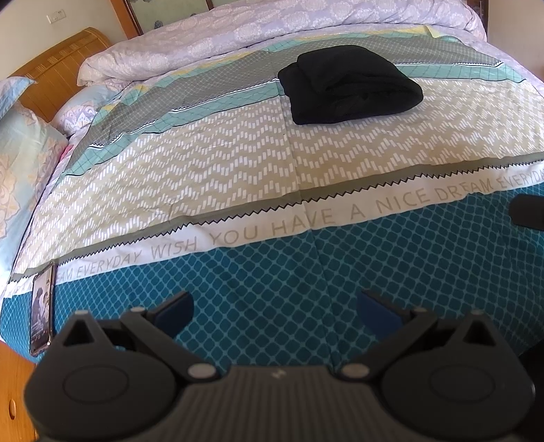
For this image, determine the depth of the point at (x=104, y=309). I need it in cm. Around 25.6cm
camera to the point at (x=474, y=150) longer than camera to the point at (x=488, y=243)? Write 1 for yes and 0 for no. 1
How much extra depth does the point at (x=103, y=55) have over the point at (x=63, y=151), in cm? Around 14.7cm
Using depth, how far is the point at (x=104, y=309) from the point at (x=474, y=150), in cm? Around 53.5cm
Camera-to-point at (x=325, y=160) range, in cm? Around 31.6cm
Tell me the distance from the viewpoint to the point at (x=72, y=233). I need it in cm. Around 37.3cm
